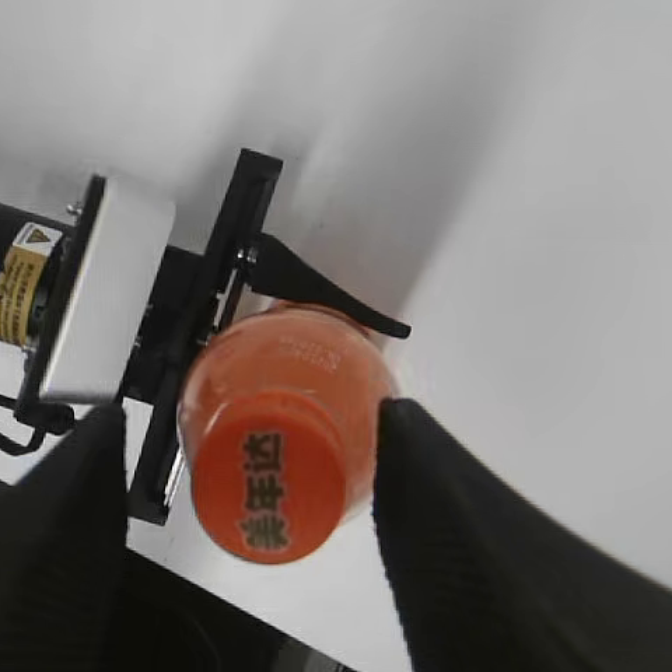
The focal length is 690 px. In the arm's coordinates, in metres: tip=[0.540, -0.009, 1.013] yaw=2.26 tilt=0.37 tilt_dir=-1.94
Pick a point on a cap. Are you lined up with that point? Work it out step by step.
Cap: at (266, 480)
Spot straight below the gripper: (252, 454)
Gap right in the image ≈ 0.003 m
Gap up in the image ≈ -0.004 m
Image right, in the arm's axes = (cos(yaw), sin(yaw)) = (cos(2.26), sin(2.26)) = (-0.636, 0.772)
Image up, in the arm's axes = (-sin(yaw), cos(yaw)) = (-0.772, -0.636)
Move = gap right × image right + gap up × image up = 0.003 × (-0.636, 0.772) + (-0.004) × (-0.772, -0.636) = (0.001, 0.005) m
Target = tip + move = (0.540, -0.009) + (0.001, 0.005) = (0.541, -0.004) m
Length of the move = √(0.001² + 0.005²) = 0.005 m
Lined up (within 0.02 m)? 0.005 < 0.02, so yes
